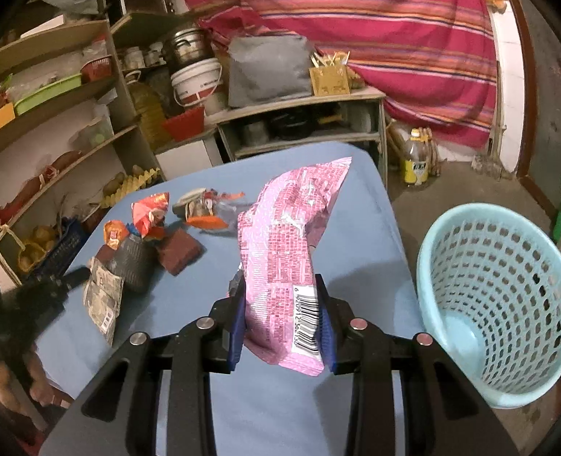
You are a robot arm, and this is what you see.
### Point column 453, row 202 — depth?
94.3 cm

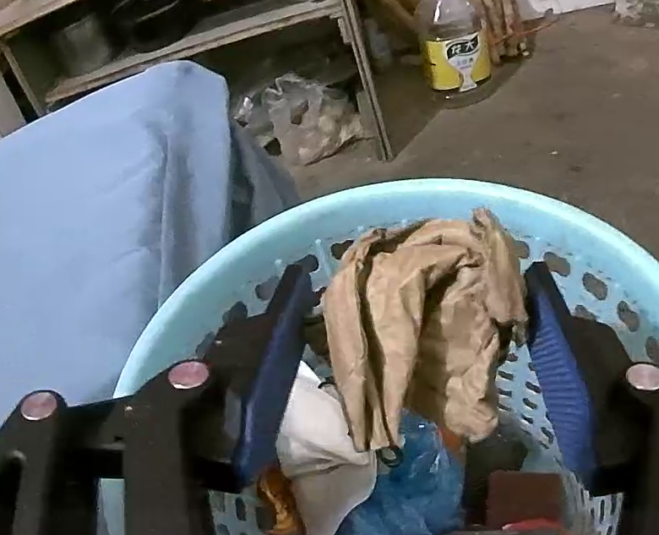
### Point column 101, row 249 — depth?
33.8 cm

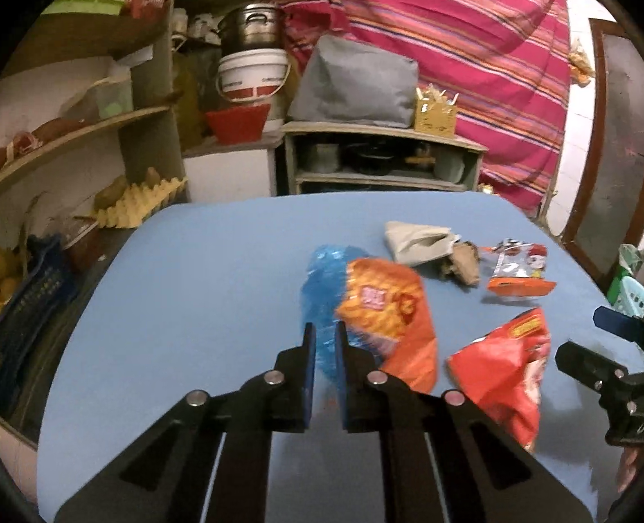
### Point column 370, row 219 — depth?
33.9 cm

